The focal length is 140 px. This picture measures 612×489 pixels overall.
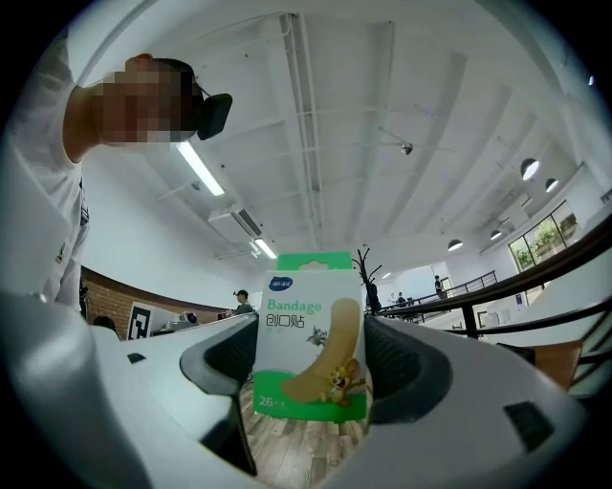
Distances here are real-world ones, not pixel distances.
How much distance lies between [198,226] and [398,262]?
7273 millimetres

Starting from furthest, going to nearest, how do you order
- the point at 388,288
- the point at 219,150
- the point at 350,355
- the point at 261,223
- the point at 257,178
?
the point at 388,288, the point at 261,223, the point at 257,178, the point at 219,150, the point at 350,355

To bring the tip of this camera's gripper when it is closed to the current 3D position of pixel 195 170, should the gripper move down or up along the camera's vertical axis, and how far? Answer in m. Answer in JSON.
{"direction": "up", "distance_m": 1.291}

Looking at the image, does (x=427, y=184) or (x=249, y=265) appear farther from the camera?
(x=249, y=265)

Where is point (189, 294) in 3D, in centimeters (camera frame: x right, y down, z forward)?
(-300.2, 116.8, 302.8)

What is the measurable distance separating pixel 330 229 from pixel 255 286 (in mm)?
3666

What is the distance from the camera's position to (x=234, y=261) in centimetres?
515.6

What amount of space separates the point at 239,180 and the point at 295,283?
3.444 m

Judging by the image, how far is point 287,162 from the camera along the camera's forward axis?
8.798 feet

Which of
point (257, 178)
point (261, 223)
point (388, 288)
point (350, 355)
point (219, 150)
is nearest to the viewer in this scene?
point (350, 355)

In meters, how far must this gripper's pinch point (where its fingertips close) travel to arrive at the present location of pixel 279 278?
0.035

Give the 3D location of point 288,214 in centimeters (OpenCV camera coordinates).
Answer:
(-53.5, -97.8, 400.4)

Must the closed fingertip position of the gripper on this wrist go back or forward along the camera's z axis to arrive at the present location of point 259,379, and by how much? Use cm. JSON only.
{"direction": "back", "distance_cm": 2.0}

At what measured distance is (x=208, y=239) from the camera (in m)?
3.968

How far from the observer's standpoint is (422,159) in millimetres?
2732

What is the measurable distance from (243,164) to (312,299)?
3.253 meters

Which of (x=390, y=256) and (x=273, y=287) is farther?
(x=390, y=256)

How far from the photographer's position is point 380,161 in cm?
287.5

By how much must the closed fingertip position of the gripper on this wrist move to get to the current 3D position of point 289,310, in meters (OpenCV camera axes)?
(-0.007, -0.005, 0.001)

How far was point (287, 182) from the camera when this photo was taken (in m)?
3.108

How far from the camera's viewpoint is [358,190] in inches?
144.05

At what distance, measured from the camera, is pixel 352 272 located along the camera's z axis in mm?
116

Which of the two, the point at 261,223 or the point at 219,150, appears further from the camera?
the point at 261,223

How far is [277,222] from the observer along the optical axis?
4.231 metres

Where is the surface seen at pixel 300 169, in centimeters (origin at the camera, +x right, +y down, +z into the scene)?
(-13.0, -159.3, 268.4)

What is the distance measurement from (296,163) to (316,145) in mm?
497

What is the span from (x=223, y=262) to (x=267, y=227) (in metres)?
1.964
